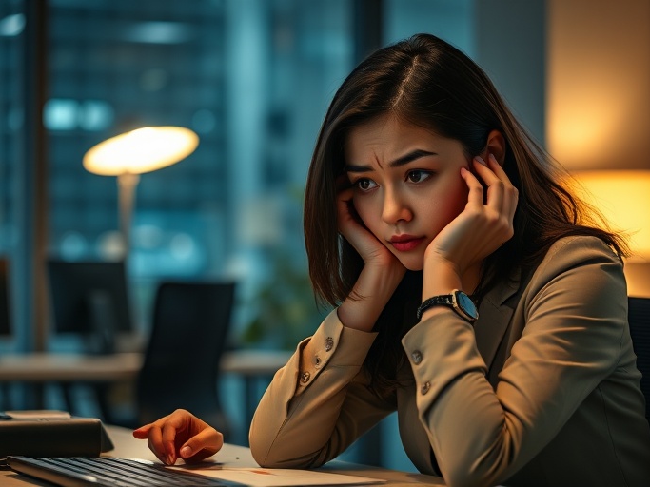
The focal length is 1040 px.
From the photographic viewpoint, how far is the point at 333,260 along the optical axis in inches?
62.8

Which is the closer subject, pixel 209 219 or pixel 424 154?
pixel 424 154

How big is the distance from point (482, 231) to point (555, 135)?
124 inches

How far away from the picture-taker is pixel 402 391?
1524 mm

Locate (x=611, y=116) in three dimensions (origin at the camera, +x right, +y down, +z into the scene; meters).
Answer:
(1.24, -0.55, 4.51)

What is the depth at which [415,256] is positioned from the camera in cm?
145

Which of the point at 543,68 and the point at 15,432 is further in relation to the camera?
the point at 543,68

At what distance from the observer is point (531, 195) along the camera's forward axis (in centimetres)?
151

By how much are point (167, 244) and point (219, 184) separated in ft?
1.28

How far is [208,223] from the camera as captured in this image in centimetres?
503

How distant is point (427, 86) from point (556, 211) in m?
0.27

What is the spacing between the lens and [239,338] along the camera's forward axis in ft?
16.6

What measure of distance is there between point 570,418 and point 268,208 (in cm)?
385

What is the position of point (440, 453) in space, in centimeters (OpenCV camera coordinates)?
(13, 24, 119)

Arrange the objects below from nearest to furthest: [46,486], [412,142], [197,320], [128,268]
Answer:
[46,486] < [412,142] < [197,320] < [128,268]

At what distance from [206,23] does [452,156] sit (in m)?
3.82

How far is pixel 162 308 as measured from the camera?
12.4 ft

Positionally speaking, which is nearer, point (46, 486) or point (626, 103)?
point (46, 486)

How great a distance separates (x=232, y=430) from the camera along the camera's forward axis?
4.54 m

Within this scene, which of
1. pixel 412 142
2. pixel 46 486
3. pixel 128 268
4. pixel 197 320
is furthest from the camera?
pixel 128 268

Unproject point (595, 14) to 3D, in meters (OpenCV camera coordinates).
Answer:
(1.16, -0.98, 4.47)

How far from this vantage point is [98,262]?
4427 mm

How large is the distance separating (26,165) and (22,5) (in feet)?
2.44
